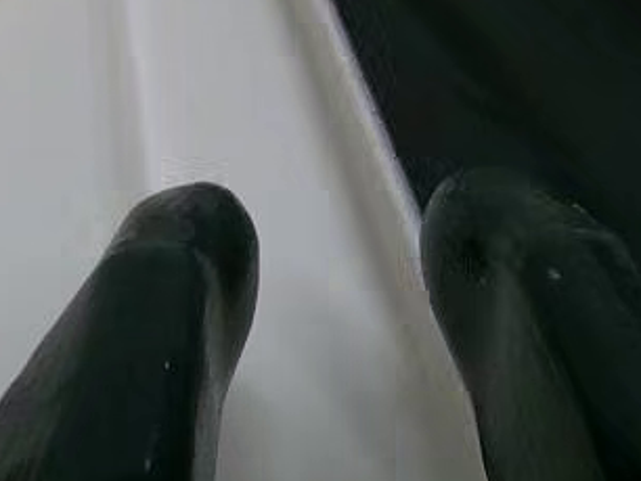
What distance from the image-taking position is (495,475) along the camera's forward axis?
8.5 centimetres

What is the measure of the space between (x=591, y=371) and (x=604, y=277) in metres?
0.012

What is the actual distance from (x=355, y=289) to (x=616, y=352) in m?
0.082

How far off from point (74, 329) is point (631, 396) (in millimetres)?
42

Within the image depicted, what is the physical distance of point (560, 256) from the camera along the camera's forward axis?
7.4 centimetres

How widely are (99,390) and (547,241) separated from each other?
3.9 centimetres

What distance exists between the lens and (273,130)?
0.597 feet

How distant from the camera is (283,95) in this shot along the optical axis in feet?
0.626

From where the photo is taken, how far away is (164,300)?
6.9 centimetres

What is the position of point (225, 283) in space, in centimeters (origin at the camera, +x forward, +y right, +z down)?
(8.2, -0.9, 0.4)

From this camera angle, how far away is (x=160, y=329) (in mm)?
67

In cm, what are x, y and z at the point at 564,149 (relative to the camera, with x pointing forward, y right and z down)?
(18.8, 5.2, -2.0)

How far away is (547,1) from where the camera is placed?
0.227 metres

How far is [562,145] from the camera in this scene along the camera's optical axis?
7.44 inches

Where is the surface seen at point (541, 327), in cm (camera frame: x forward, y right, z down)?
(6.9, 1.7, 0.7)

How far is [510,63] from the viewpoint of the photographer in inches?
8.19
